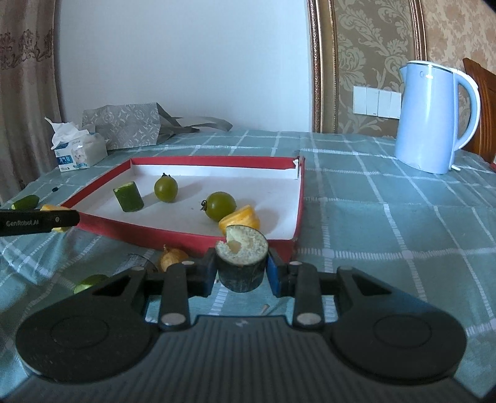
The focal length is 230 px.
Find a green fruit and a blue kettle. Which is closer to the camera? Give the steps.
Green fruit: pixel (219, 205), depth ~ 25.6 cm
Blue kettle: pixel (427, 142), depth ~ 34.9 cm
Comparison: 25.6 < 34.9
Answer: green fruit
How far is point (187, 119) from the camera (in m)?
0.667
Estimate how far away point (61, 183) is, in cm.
42.4
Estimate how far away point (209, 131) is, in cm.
67.1
